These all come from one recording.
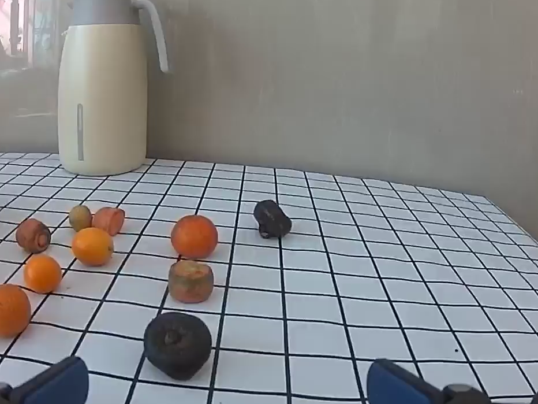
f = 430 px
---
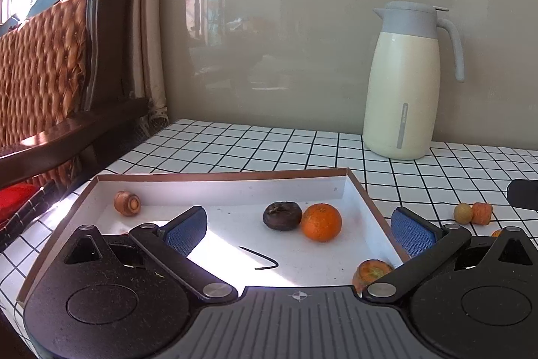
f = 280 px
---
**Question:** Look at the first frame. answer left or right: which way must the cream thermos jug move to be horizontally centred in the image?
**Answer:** right

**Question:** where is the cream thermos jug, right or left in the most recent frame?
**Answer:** right

